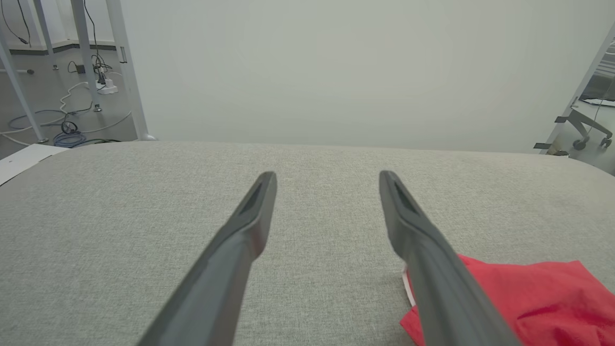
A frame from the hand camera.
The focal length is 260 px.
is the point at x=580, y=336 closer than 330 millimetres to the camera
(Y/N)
Y
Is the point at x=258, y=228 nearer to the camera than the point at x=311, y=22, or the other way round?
the point at x=258, y=228
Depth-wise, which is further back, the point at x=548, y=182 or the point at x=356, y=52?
the point at x=356, y=52
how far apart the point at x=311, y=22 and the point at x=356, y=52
~123 millimetres
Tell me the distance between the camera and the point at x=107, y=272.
~221 millimetres
